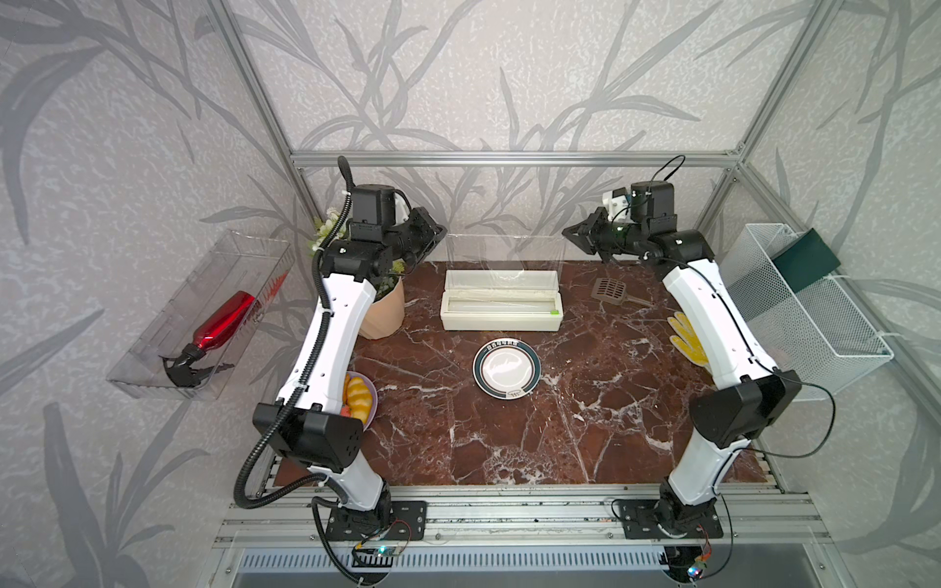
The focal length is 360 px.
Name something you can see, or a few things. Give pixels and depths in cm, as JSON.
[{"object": "brown slotted spatula", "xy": [611, 290], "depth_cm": 112.8}]
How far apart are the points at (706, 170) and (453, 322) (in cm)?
83.5
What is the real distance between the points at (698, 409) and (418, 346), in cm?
72.3
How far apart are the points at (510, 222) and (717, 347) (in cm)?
77.2
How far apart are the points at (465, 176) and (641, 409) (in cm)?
78.3
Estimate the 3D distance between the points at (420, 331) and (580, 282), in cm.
53.2
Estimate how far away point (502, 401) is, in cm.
91.1
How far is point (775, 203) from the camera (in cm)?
84.7
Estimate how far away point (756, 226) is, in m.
0.80
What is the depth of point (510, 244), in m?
1.22
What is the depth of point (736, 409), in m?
0.46
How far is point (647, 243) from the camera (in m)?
0.57
